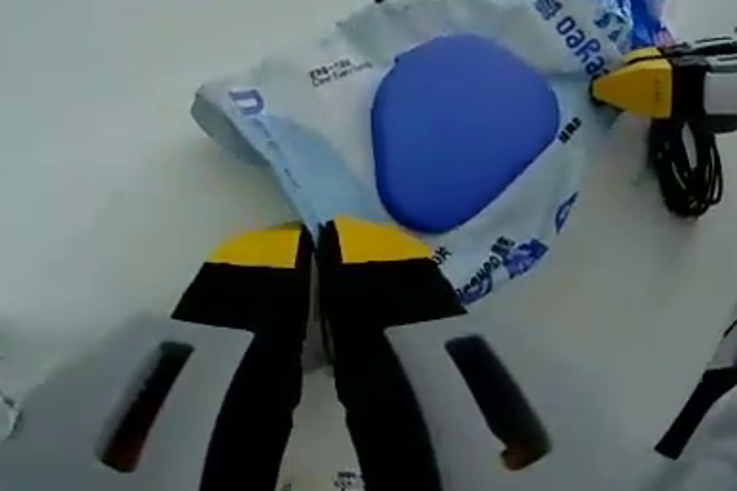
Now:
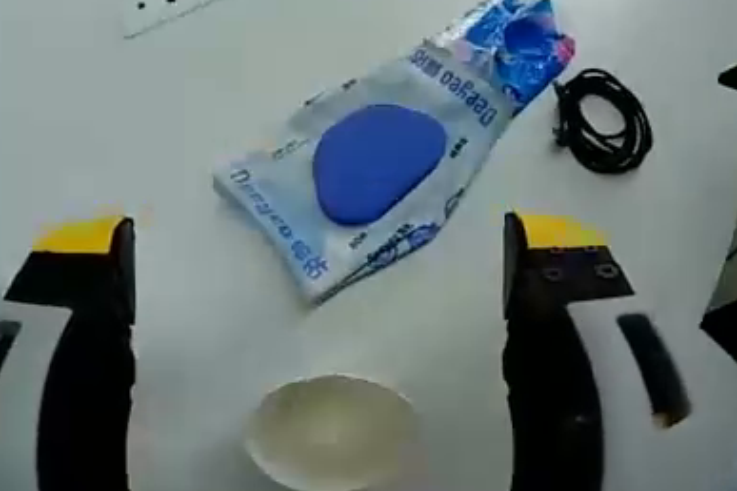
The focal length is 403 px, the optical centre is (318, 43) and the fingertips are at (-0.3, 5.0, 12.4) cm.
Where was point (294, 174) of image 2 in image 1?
[339, 118]
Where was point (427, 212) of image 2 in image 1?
[530, 221]
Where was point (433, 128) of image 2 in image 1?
[543, 92]
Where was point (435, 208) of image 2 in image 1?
[541, 217]
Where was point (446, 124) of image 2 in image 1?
[558, 92]
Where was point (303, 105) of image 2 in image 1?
[372, 3]
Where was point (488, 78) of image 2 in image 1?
[619, 45]
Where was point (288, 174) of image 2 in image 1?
[329, 116]
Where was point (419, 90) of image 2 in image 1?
[530, 31]
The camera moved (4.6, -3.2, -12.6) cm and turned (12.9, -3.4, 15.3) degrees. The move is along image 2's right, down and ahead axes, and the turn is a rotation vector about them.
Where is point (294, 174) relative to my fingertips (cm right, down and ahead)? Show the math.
Same point in image 1: (339, 118)
Lens distortion: small
Without the rotation = (339, 118) rotated by (-12.9, 3.4, -15.3) degrees = (398, 205)
Disparity in x = 398 - 294 = 104 px
Pixels from centre = 398 - 318 = 80 px
Depth = (focal length * move right - pixels from centre * move ahead) / disparity = (403 * 4.6 - 80 * (-12.6)) / 104 = (1853.8 - (-1008)) / 104 = 2861.8 / 104 = 27.5 cm
Right of the camera ~ -1.7 cm
Down from the camera ~ 9.3 cm
From the fingertips = (right, down, depth) - fingertips = (-1.7, 9.3, 27.5) - (-0.3, 5.0, 12.4) = (-1.4, 4.3, 15.1) cm
If I closed now, would that point be between the fingertips? no
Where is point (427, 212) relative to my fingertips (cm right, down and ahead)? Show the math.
Same point in image 1: (530, 221)
Lens distortion: too large to triangulate
Depth by eye ~ 25.1 cm
Right of the camera ~ 7.5 cm
Down from the camera ~ 11.5 cm
From the fingertips = (right, down, depth) - fingertips = (7.5, 11.5, 25.1) - (-0.3, 5.0, 12.4) = (7.8, 6.5, 12.7) cm
If I closed now, would that point be between the fingertips? no
